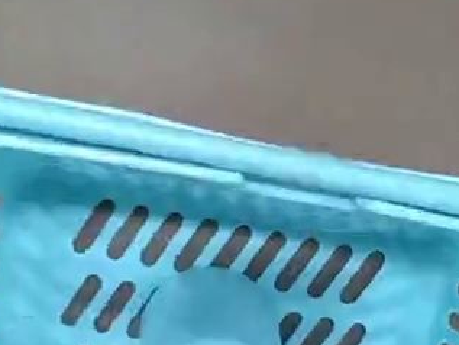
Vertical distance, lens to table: 30.0 cm
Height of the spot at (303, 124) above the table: 0.0 cm
